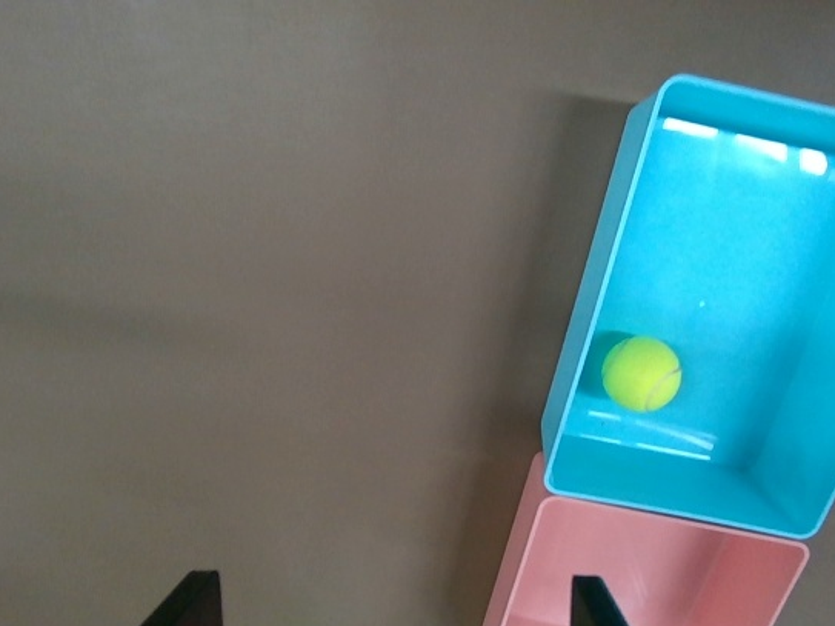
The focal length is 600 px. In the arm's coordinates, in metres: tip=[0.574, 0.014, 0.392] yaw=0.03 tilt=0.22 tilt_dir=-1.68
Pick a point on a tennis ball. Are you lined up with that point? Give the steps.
Tennis ball: at (643, 372)
Where the gripper would land: (437, 292)
Gap right in the picture ≈ 0.175 m
Gap up in the picture ≈ -0.057 m
Picture right, in the arm's axes = (cos(yaw), sin(yaw)) = (cos(0.03), sin(0.03)) = (1.000, 0.030)
Picture up, in the arm's axes = (-sin(yaw), cos(yaw)) = (-0.030, 1.000)
Move = gap right × picture right + gap up × picture up = 0.175 × (1.000, 0.030) + (-0.057) × (-0.030, 1.000) = (0.177, -0.052) m
Target = tip + move = (0.574, 0.014) + (0.177, -0.052) = (0.751, -0.038) m
Distance to move = √(0.177² + (-0.052)²) = 0.184 m
Lined up (within 0.02 m)? 0.184 ≥ 0.02, so no
